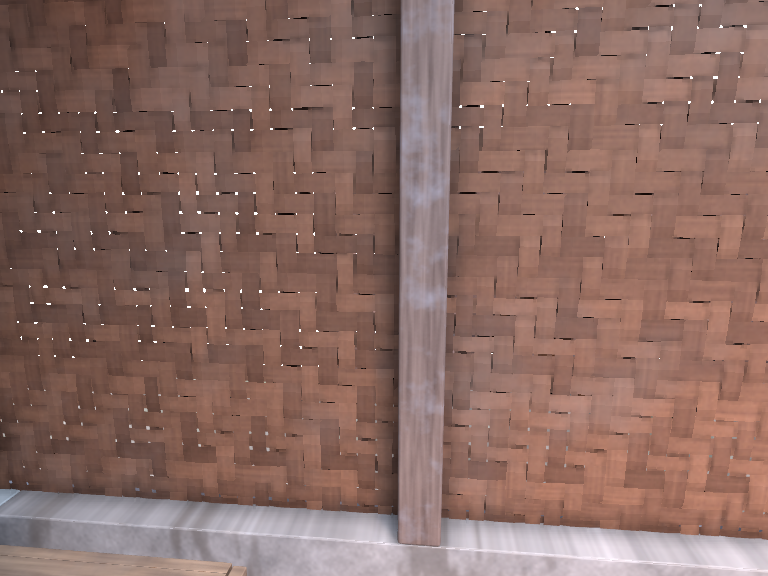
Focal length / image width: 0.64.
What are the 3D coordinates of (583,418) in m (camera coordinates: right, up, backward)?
(0.326, -0.213, -0.817)

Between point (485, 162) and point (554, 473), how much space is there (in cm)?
52.5

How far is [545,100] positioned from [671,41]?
0.182m

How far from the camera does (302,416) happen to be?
0.869m

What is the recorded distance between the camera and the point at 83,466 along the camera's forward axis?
93.4 centimetres

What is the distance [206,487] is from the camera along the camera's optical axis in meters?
0.915

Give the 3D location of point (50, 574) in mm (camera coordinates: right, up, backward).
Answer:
(-413, -355, -619)

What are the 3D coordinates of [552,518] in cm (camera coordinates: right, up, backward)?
(28.8, -39.5, -85.6)

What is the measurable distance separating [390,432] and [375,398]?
0.214 ft

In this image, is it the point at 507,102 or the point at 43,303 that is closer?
the point at 507,102

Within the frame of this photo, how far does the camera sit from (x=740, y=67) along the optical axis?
69.5 cm

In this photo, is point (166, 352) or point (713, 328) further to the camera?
point (166, 352)

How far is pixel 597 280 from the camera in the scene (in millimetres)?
770

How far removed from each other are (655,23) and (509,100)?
0.711 feet

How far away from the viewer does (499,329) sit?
0.801 metres

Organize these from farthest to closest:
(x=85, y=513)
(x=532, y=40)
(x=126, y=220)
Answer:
(x=85, y=513) > (x=126, y=220) > (x=532, y=40)

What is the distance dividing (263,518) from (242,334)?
1.076 feet

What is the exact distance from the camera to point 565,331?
790mm

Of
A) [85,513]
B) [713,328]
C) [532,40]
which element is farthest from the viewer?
[85,513]

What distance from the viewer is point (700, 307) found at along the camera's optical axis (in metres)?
0.762

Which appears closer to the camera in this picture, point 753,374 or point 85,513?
point 753,374

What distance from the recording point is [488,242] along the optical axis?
77.5cm

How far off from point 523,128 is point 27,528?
1.076 m
